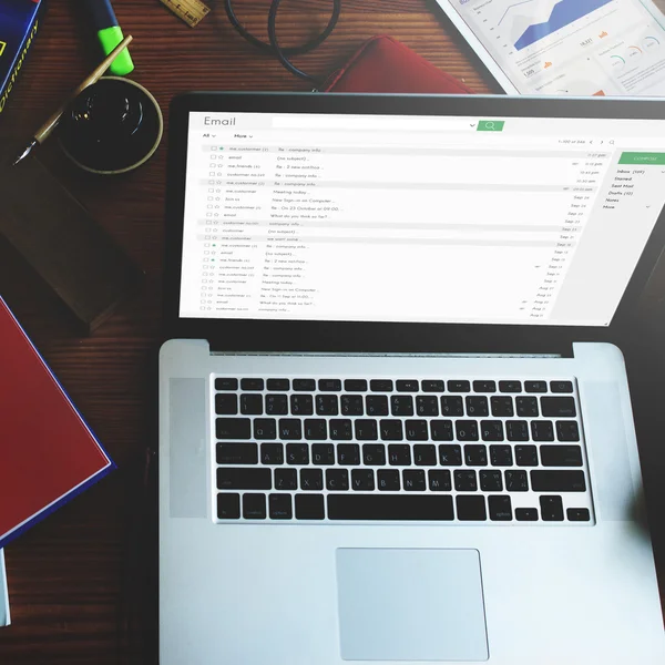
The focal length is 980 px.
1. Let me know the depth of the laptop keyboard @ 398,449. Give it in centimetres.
Roughly 73.0cm.
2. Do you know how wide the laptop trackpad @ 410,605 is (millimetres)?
Roughly 106mm.
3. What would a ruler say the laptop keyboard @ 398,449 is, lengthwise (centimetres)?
Roughly 27.5cm.
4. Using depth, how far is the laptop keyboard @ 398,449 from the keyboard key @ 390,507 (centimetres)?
Roughly 4.3cm.
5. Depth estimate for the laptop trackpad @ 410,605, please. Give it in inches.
Roughly 28.0in.
